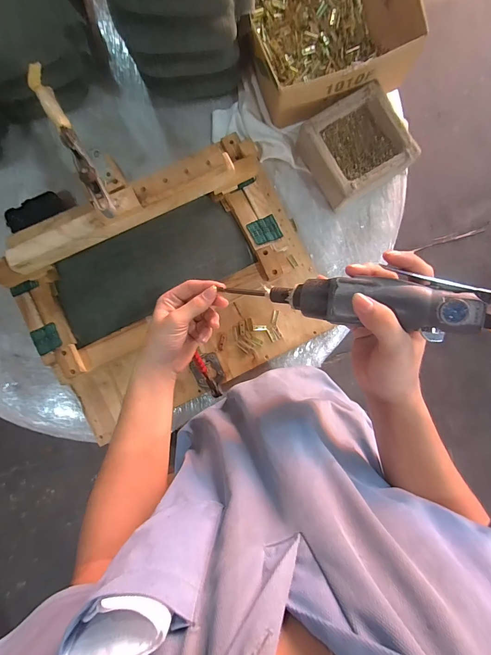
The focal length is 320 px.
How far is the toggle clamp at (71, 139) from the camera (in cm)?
46.5
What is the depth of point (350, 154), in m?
0.607
